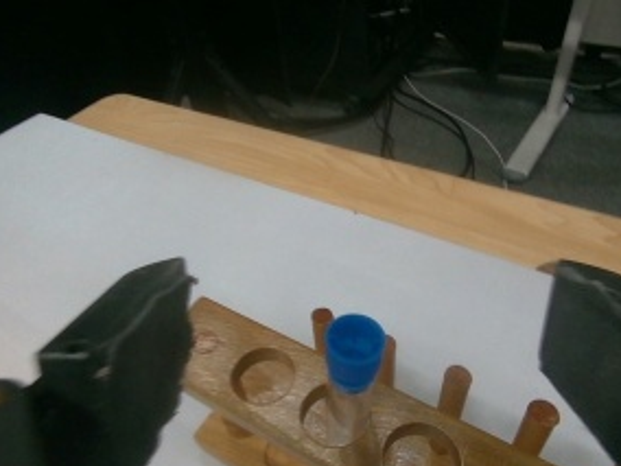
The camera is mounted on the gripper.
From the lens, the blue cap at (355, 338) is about 12.7 cm away.
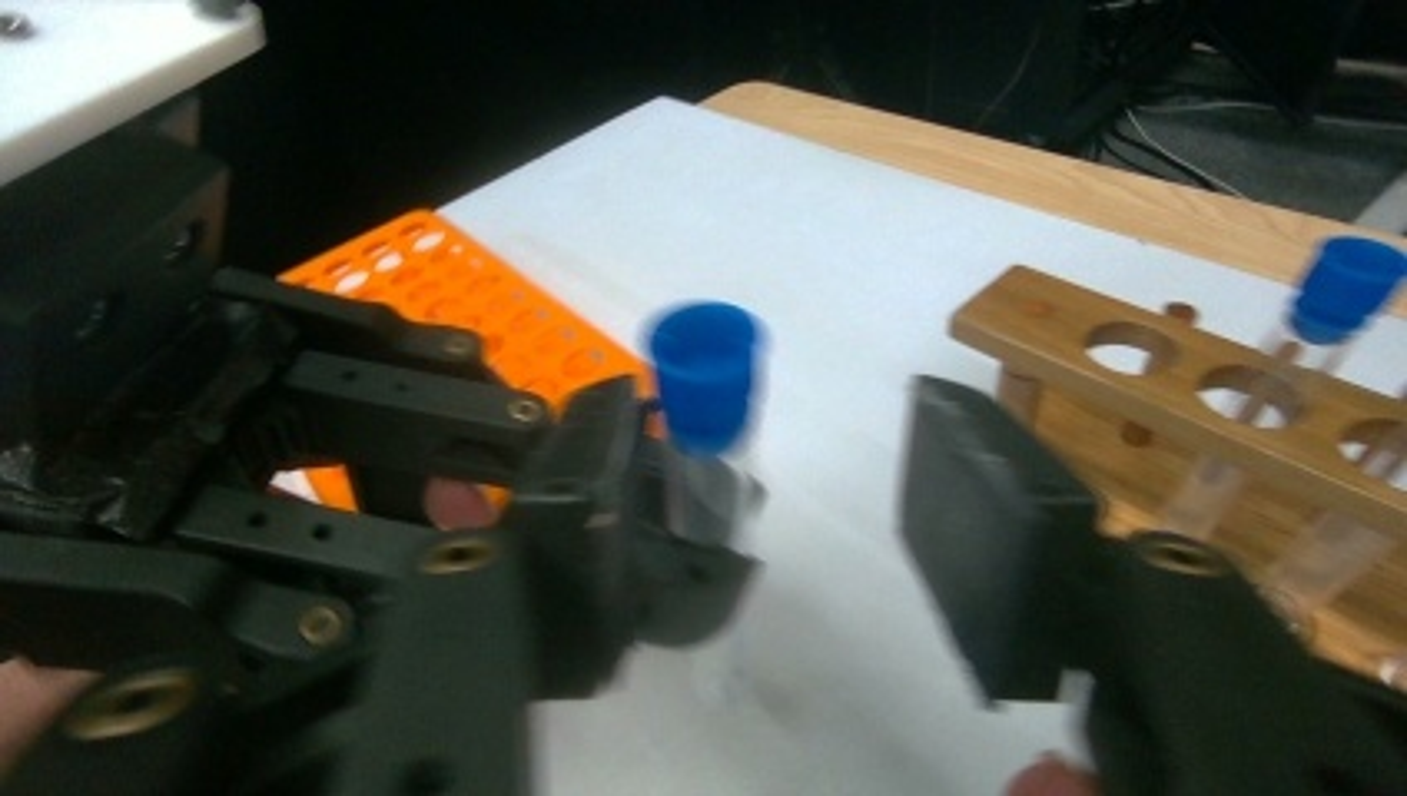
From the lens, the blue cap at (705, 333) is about 10.3 cm away.
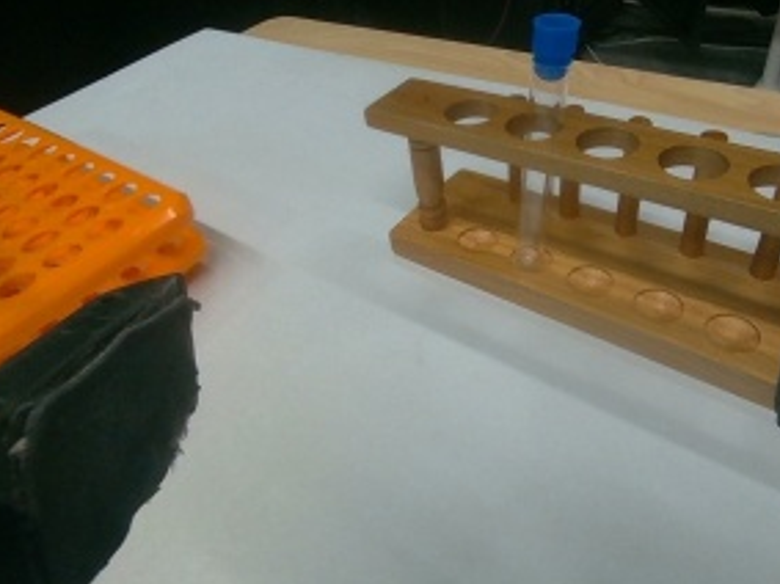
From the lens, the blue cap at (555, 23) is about 21.0 cm away.
